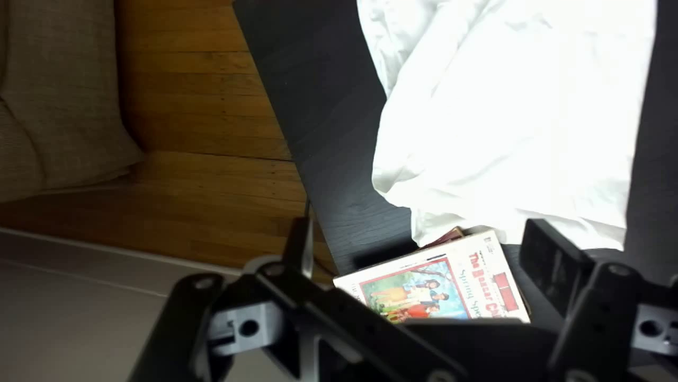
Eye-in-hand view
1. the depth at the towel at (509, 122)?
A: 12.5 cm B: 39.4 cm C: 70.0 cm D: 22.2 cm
B: 39.4 cm
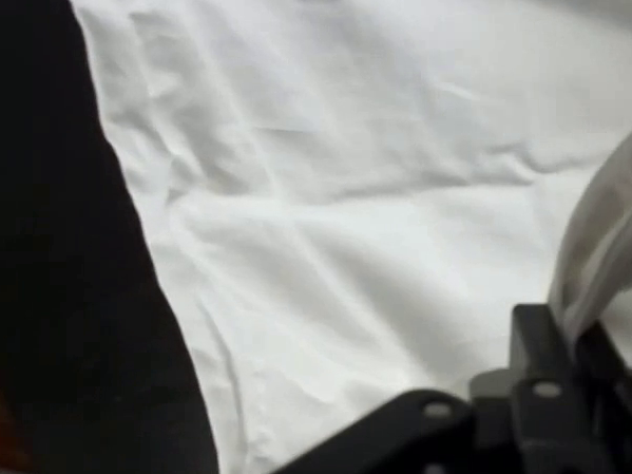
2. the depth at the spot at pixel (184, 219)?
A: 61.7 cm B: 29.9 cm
B: 29.9 cm
